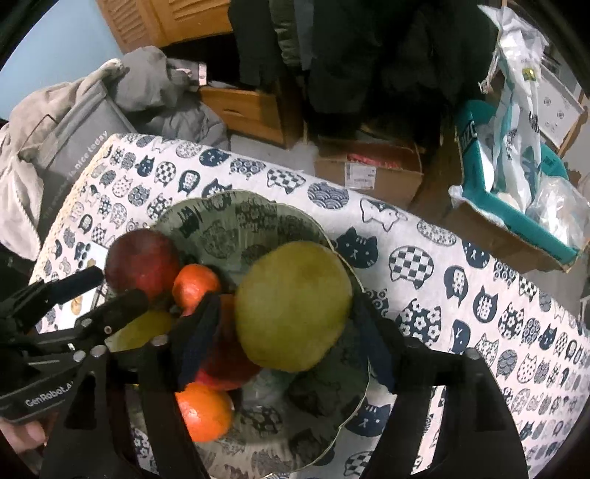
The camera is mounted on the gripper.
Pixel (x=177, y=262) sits 183 mm from the camera.
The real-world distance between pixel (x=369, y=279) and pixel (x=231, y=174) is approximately 177 mm.
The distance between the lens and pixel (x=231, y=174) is 239 mm.
